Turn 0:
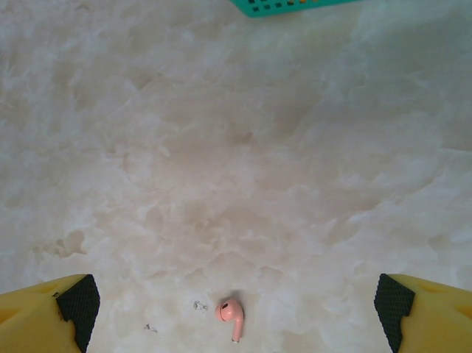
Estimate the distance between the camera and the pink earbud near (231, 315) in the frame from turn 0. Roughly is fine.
0.23 m

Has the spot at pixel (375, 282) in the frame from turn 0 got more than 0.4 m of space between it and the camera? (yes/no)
no

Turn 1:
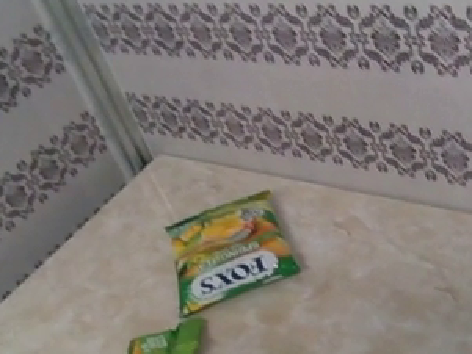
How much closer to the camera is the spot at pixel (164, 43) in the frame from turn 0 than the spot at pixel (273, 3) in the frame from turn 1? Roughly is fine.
0.33 m

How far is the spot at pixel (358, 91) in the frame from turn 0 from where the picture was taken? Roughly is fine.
0.24 m

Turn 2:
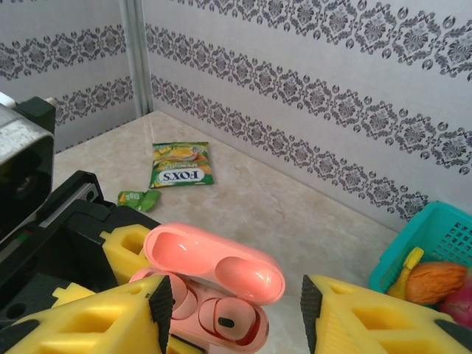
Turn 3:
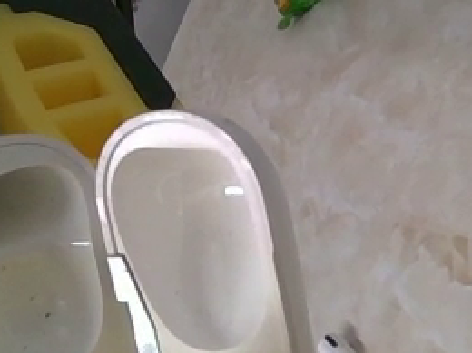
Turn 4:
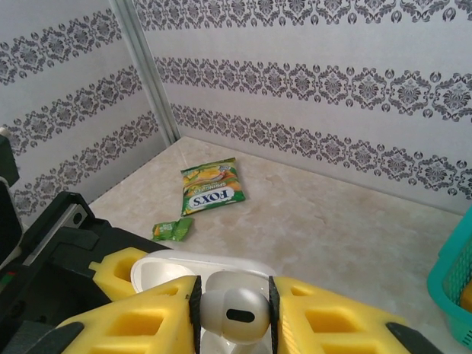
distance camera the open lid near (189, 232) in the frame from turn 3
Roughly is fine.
0.09 m

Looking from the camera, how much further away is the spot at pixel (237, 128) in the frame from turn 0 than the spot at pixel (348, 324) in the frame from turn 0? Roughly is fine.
0.06 m

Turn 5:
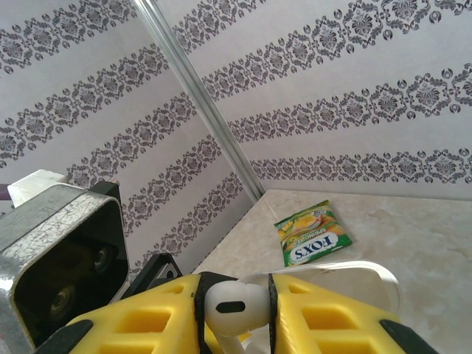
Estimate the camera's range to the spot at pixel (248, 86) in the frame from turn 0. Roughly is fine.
0.28 m

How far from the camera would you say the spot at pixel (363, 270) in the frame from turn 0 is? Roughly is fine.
0.21 m

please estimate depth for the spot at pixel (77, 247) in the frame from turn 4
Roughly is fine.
0.13 m

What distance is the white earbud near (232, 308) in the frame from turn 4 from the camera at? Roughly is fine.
0.09 m

